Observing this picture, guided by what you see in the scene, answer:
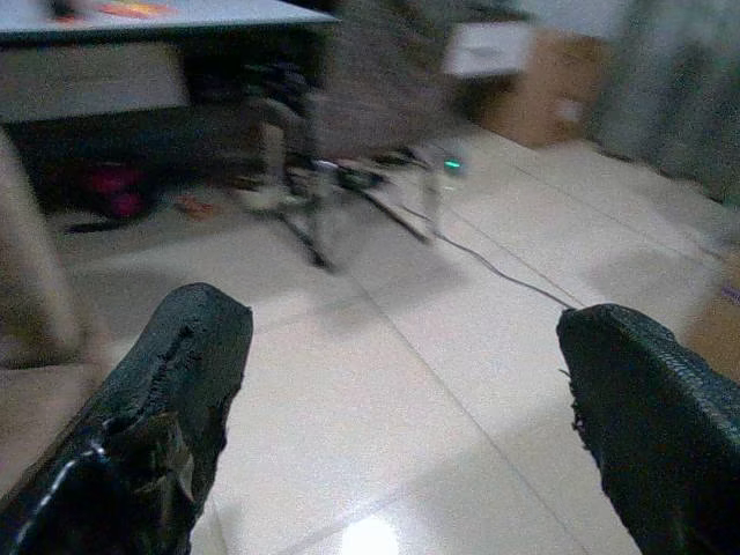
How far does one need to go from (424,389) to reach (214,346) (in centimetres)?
103.4

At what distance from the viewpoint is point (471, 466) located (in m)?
0.924

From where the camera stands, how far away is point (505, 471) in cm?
92.0

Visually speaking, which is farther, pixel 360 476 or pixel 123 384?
pixel 360 476

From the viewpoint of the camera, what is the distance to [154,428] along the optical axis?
60 mm

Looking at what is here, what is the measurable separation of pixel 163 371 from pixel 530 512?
95.9cm

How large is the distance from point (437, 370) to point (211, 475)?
1078 millimetres

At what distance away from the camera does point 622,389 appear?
0.079 metres

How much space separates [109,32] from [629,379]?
106.4 centimetres

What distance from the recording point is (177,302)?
8.0 centimetres

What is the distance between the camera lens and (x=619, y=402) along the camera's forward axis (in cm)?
8.0

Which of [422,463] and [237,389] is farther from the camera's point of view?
[422,463]

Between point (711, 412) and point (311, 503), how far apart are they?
89.4 cm

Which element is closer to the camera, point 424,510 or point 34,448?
point 34,448

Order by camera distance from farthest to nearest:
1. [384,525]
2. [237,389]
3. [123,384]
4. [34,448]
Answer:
1. [384,525]
2. [34,448]
3. [237,389]
4. [123,384]

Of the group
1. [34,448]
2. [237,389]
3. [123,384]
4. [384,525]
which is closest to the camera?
[123,384]

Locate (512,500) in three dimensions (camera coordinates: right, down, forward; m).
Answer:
(0.268, 0.429, 0.878)

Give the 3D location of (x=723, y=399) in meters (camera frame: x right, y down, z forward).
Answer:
(0.047, 0.017, 0.063)

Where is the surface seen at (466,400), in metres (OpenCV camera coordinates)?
(0.216, 0.288, 1.050)

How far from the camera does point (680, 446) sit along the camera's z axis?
6.6cm

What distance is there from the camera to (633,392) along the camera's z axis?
0.076m

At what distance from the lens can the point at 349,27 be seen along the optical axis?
3.294 feet

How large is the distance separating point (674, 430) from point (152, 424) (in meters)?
0.072
